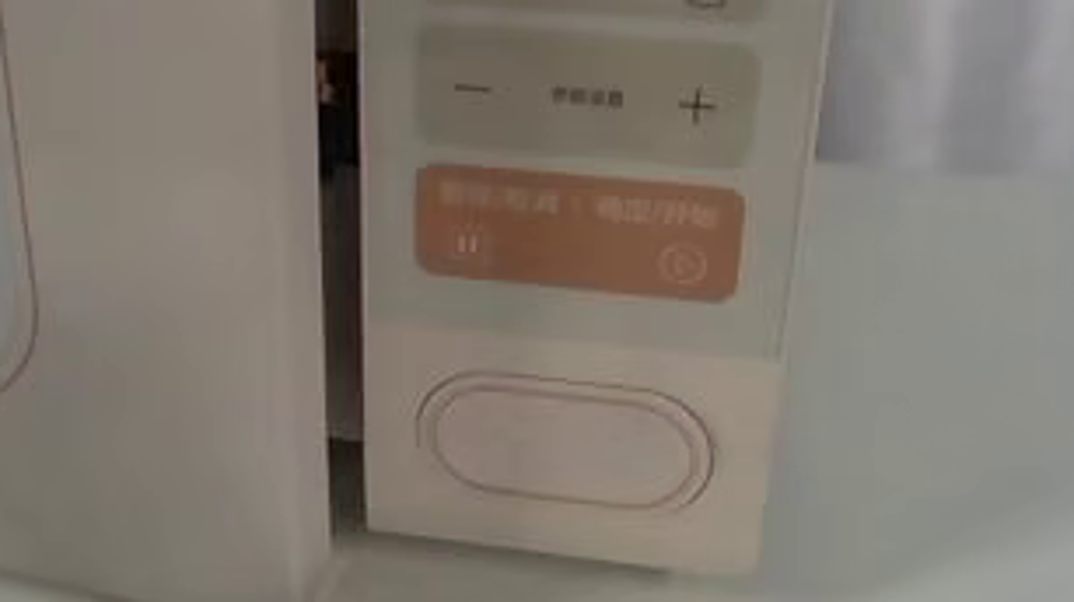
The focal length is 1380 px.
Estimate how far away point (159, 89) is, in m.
0.216
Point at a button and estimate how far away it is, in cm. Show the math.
Position in the image: (533, 439)
Endpoints: (419, 426), (711, 458)
Apparent size = sqrt((711 - 419)**2 + (458 - 426)**2) = 294 px
Real size ~ 5.7 cm
Depth = focal length * real size / apparent size = 1380 * 5.7 / 294 = 26.8 cm
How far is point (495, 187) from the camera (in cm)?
24.7
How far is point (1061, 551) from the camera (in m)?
0.305
